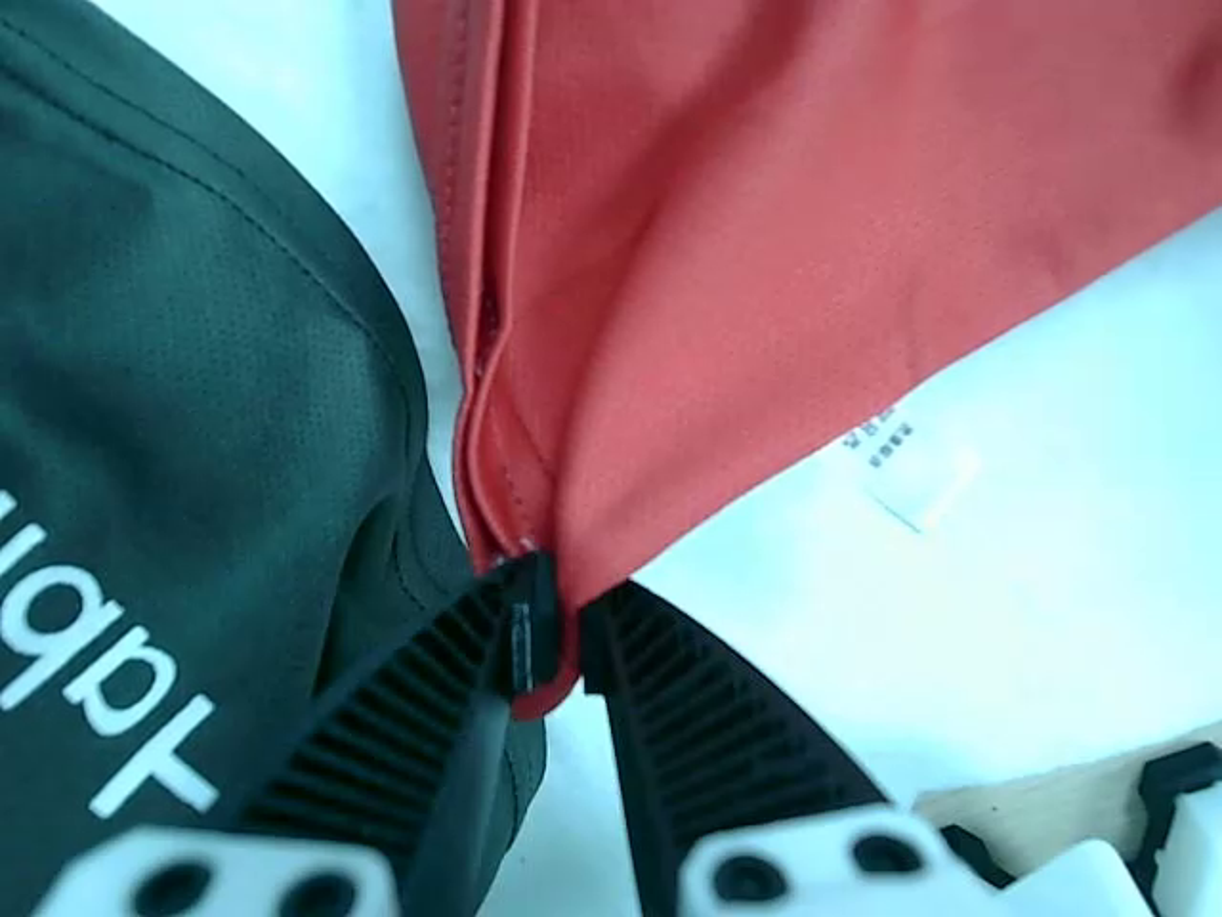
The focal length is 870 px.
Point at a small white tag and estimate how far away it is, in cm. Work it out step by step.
Position in the image: (913, 469)
Edge pixels: (874, 499), (932, 428)
Span in pixels = √((932 - 874)² + (499 - 428)²) = 92 px
Physical span ≈ 1.7 cm
Distance from the camera = focal length × physical span / span in pixels = 870 × 1.7 / 92 = 16.1 cm
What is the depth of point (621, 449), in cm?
13.5
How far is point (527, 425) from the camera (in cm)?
14.5
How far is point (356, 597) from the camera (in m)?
0.14
